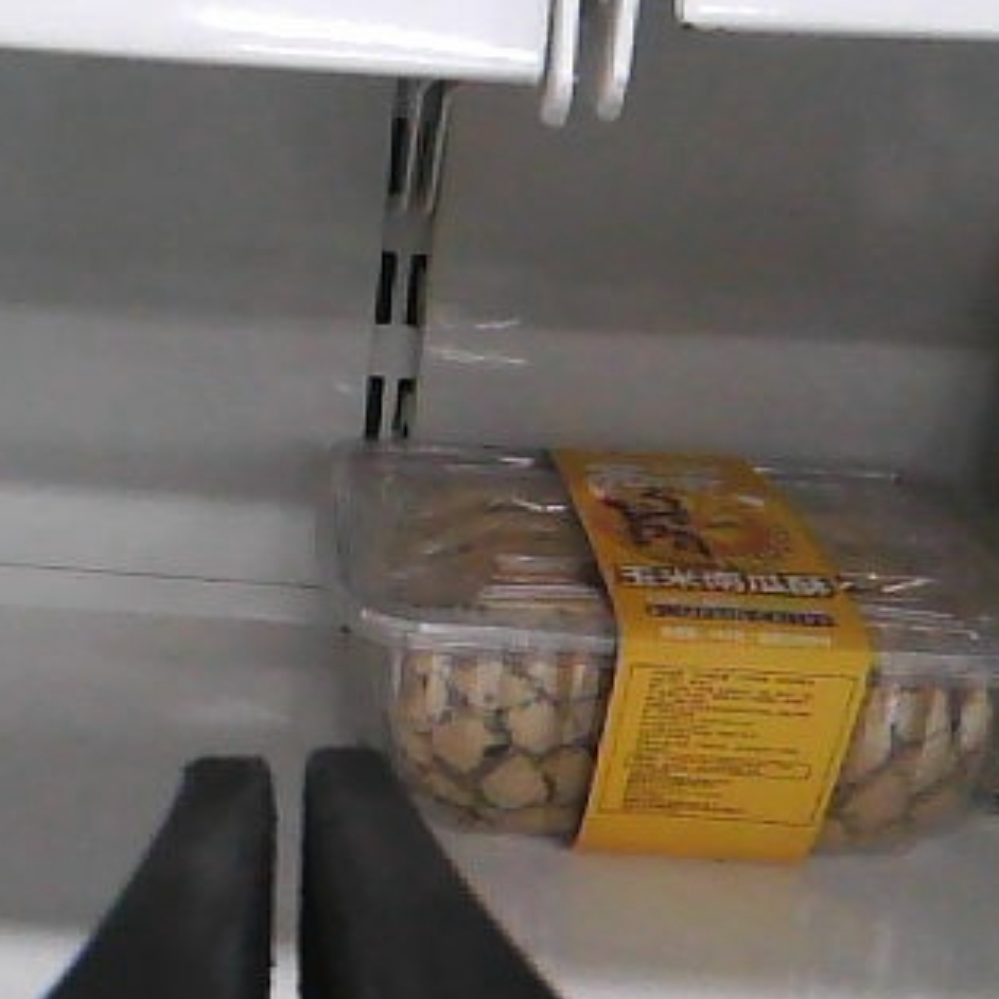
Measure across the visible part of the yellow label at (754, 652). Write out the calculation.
True size ≈ 7.2 cm
Opposite edges: (615, 659), (870, 647)
Size in pixels = √((870 − 615)² + (659 − 647)²) = 255 px
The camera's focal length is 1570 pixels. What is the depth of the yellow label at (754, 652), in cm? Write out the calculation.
Distance = focal length × true size / size in pixels = 1570 × 7.2 / 255 = 44.3 cm
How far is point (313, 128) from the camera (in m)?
0.57
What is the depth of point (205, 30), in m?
0.21
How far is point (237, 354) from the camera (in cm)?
59.5
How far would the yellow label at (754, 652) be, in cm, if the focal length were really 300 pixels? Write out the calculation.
Distance = focal length × true size / size in pixels = 300 × 7.2 / 255 = 8.5 cm
